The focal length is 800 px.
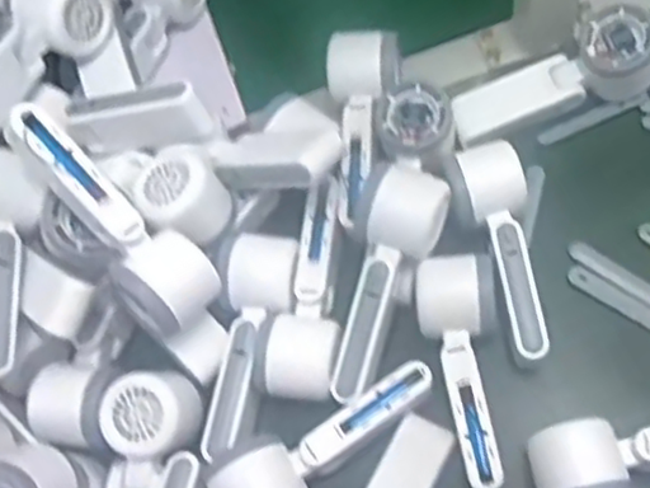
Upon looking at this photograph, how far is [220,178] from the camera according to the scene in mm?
589

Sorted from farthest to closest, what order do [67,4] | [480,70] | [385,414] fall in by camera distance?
[480,70] > [67,4] > [385,414]

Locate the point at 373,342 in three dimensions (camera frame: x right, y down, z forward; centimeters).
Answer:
(3.5, 6.8, 54.5)

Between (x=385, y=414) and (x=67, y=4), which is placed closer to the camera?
(x=385, y=414)

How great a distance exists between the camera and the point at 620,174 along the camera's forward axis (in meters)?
0.606

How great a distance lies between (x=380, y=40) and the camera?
0.629m

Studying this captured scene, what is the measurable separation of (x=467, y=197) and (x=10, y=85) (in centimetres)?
32.6

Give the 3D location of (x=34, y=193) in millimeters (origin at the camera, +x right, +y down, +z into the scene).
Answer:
(-201, -34, 586)

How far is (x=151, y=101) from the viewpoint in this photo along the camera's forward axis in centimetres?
57.8

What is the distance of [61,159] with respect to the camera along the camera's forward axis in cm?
51.6

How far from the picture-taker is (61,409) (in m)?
0.562

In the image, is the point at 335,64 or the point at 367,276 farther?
the point at 335,64

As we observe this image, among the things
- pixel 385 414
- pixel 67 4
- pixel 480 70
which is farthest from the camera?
pixel 480 70

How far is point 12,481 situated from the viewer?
485 mm

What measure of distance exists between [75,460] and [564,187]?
409 mm

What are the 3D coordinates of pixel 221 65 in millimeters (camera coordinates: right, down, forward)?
(-84, -148, 692)

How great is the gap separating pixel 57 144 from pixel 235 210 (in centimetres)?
13.6

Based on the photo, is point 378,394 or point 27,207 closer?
point 378,394

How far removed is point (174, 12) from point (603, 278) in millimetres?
402

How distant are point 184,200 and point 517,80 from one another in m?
0.276

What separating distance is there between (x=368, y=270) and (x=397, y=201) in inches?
2.05

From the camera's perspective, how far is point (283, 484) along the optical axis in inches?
20.71

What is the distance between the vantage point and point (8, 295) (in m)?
0.558
